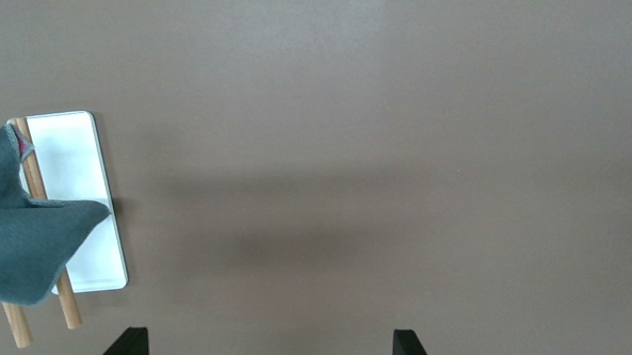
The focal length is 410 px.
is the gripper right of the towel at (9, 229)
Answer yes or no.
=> yes
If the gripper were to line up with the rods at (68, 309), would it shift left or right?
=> left
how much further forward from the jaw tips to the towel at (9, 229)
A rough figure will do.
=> 0.20 m
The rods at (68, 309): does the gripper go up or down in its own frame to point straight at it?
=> down
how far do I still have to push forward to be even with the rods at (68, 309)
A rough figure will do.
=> 0.29 m
